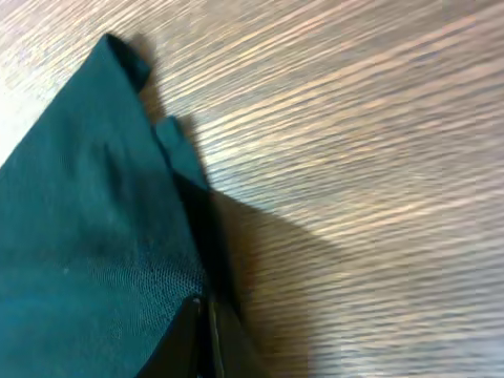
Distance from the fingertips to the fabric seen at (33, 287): 12.5 cm.
